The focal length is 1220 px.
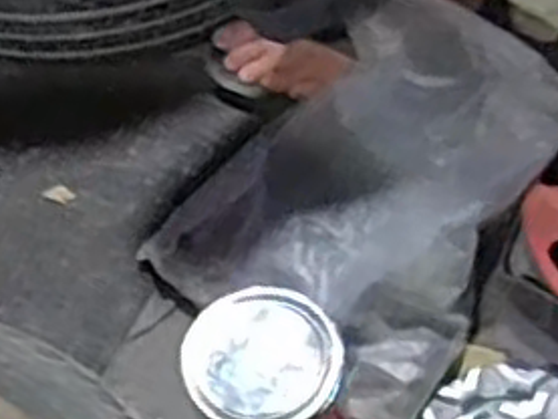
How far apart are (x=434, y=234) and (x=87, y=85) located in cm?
38.5

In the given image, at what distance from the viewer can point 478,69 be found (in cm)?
88.5

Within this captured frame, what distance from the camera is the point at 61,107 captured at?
1105 mm

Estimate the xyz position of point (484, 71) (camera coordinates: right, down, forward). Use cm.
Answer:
(14.8, -10.0, 88.2)

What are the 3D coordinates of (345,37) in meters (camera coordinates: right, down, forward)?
(0.055, -0.143, 1.014)

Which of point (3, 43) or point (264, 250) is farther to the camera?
point (3, 43)

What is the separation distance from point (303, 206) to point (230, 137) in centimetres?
14.0

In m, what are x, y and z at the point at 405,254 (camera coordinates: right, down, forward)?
(0.091, 0.032, 0.875)

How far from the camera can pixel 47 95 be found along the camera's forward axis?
3.617 ft

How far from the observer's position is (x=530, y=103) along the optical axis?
2.832ft

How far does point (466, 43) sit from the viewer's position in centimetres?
89.3

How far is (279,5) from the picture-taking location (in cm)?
88.0

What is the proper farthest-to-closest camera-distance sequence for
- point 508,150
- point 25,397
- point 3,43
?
1. point 3,43
2. point 508,150
3. point 25,397

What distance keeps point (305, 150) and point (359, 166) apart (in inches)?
1.77

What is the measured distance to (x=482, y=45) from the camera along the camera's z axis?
0.885 m

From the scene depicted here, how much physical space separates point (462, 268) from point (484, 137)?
9.5cm

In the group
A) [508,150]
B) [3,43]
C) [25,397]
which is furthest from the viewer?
[3,43]

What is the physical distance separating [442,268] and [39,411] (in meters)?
0.303

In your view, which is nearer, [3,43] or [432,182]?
[432,182]

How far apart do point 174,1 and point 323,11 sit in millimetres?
160

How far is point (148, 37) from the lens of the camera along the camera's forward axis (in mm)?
1057

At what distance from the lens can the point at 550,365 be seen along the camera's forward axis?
908mm
